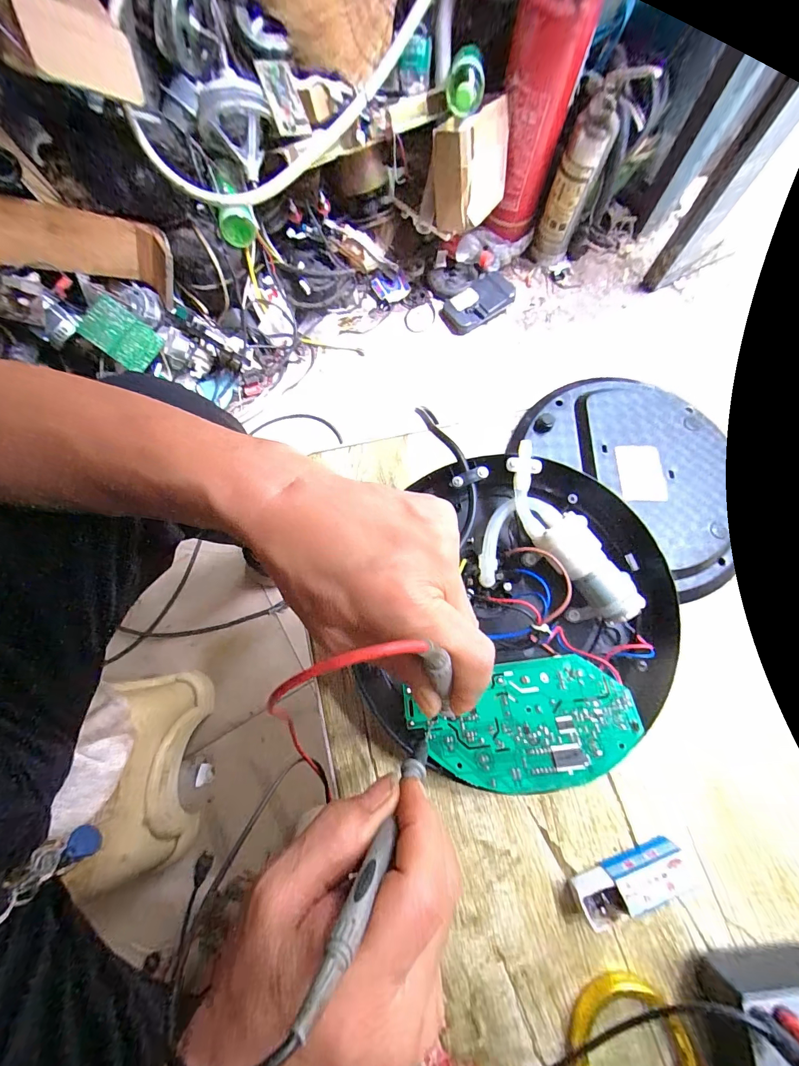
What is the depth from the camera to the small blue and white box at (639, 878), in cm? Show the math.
Opposite edges: (577, 907), (687, 859)
Actual size across the line of sight ≈ 7.7 cm
Size in the image = √((687 - 577)² + (907 - 859)²) = 120 px
Focal length ≈ 380 px
Distance from the camera = focal length × actual size / size in the image = 380 × 7.7 / 120 = 24.4 cm
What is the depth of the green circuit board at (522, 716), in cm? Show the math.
Opposite edges: (428, 743), (638, 710)
Actual size across the line of sight ≈ 13.7 cm
Size in the image = √((638 - 428)² + (743 - 710)²) = 213 px
Distance from the camera = focal length × actual size / size in the image = 380 × 13.7 / 213 = 24.4 cm
